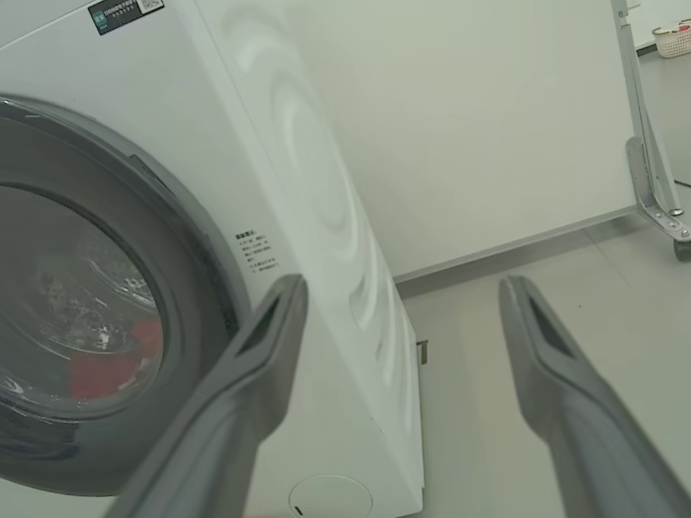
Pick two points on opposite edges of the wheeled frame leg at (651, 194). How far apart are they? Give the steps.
Real span ≈ 25.7 cm
Edge pixels: (626, 151), (690, 260)
Span in the image = √((690 - 626)² + (260 - 151)²) = 126 px
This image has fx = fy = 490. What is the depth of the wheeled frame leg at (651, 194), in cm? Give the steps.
Depth = focal length × real span / span in the image = 490 × 25.7 / 126 = 99.9 cm
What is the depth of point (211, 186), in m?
0.467
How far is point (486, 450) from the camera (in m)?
0.722
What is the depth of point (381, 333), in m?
0.734
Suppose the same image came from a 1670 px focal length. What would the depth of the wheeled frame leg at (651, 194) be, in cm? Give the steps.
Depth = focal length × real span / span in the image = 1670 × 25.7 / 126 = 340.6 cm
